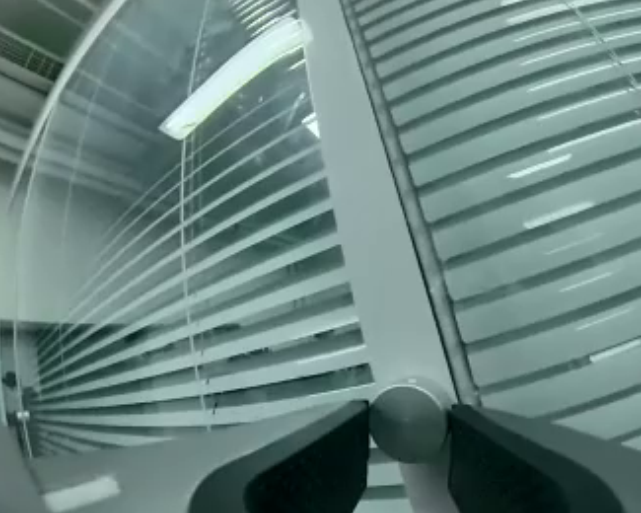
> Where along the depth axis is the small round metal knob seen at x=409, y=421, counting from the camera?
3.8 inches
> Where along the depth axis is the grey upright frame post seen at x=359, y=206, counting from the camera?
5.4 inches
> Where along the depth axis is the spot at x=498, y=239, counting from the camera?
4.7 inches
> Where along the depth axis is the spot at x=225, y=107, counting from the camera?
10.5 inches
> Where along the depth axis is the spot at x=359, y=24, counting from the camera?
7.3 inches
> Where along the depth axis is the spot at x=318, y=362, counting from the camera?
6.7 inches
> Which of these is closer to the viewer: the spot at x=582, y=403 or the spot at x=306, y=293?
the spot at x=582, y=403
